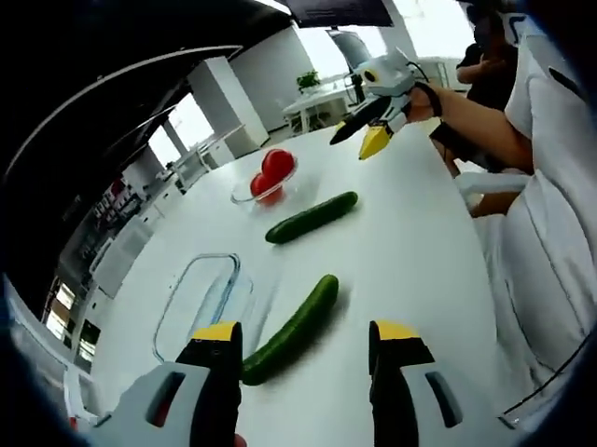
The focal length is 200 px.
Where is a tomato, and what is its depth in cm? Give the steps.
Location: (276, 167)
Edge pixels: (264, 157), (291, 170)
Size in pixels = √((291 - 264)² + (170 - 157)²) = 30 px
Actual size ≈ 5.9 cm
Distance from the camera = focal length · actual size / size in pixels = 200 · 5.9 / 30 = 39.3 cm
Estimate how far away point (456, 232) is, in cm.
20.1
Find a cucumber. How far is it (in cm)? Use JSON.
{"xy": [284, 346], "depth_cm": 17.0}
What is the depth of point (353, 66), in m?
0.60
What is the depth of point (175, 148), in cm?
508.2
